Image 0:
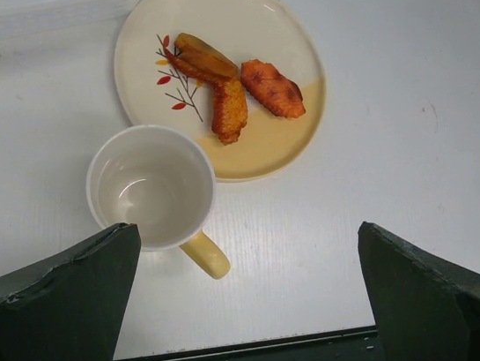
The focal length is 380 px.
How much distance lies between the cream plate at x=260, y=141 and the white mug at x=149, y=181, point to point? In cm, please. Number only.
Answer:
11.1
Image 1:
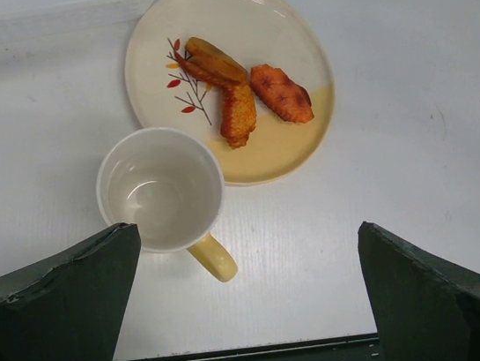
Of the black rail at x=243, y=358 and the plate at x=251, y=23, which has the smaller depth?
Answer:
black rail
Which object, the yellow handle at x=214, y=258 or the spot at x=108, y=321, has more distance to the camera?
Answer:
yellow handle at x=214, y=258
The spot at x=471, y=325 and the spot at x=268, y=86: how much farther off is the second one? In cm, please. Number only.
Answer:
29.1
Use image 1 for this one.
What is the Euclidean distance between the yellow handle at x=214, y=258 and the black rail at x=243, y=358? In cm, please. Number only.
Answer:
13.9
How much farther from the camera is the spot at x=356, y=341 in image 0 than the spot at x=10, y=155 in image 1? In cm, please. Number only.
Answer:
5.4
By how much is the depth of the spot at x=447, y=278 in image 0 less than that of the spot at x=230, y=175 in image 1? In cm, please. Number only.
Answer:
26.8
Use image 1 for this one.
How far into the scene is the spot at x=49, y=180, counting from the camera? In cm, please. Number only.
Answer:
32.0
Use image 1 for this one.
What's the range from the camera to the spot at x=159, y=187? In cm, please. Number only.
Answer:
33.6
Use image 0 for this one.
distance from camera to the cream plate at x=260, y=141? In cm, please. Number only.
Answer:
37.0
